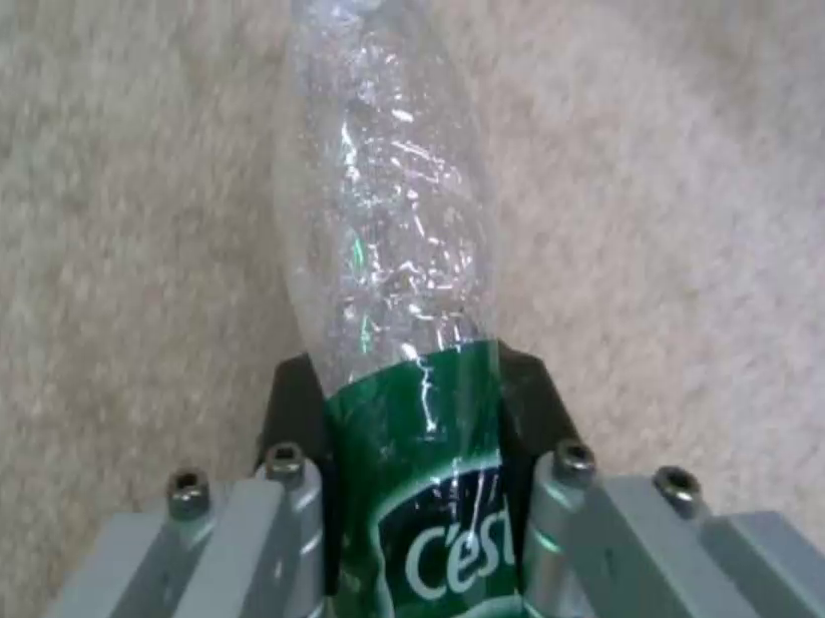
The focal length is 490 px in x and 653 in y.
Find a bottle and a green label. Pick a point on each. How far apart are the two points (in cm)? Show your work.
Bottle: pixel (382, 191), depth ≈ 10.8 cm
Green label: pixel (429, 607), depth ≈ 9.6 cm
Offset in the image plane ≈ 6.5 cm
Depth offset = 10.8 - 9.6 = 1.2 cm
Distance = √(offset in the image plane² + depth offset²) = √(6.5² + 1.2²) = 6.6 cm
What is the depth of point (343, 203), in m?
0.11
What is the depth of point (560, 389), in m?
0.18
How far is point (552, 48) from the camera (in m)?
0.20
